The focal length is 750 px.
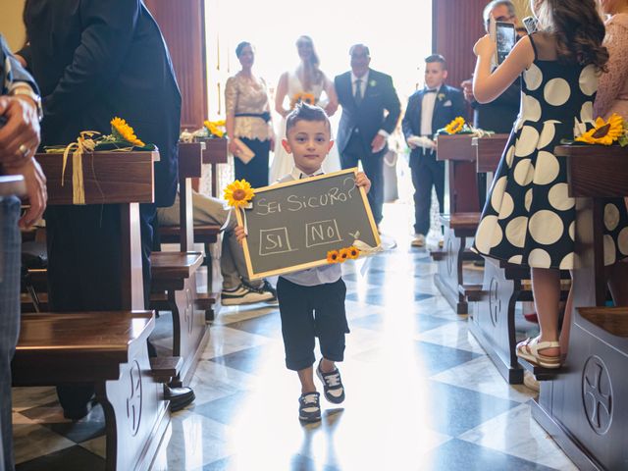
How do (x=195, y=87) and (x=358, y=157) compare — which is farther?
(x=195, y=87)

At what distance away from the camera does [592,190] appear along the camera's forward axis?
2.27m

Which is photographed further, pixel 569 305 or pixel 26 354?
pixel 569 305

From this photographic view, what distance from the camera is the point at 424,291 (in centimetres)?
496

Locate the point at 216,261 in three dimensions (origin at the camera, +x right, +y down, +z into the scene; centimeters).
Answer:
(-75, 20, 574)

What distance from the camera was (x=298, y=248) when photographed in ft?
8.48

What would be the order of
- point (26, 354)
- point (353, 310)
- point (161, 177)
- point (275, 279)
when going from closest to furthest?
point (26, 354) → point (161, 177) → point (353, 310) → point (275, 279)

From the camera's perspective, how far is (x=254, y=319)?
4262mm

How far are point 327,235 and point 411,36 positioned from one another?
27.8ft

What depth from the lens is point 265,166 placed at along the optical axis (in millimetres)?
6785

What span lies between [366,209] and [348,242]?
0.14m

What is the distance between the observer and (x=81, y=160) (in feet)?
7.32

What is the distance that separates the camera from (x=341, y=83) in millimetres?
6953

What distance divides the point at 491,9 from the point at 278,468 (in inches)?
129

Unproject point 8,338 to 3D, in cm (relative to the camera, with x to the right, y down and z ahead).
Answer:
(-56, 19, 136)

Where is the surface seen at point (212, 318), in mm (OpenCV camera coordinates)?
(-583, 476, 4273)

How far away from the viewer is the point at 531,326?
154 inches

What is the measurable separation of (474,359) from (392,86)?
13.4ft

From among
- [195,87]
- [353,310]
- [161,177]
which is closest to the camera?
[161,177]

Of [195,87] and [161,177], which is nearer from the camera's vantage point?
[161,177]

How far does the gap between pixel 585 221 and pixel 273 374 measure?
149 centimetres

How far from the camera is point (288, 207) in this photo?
2648mm

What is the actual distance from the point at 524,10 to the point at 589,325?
610 cm
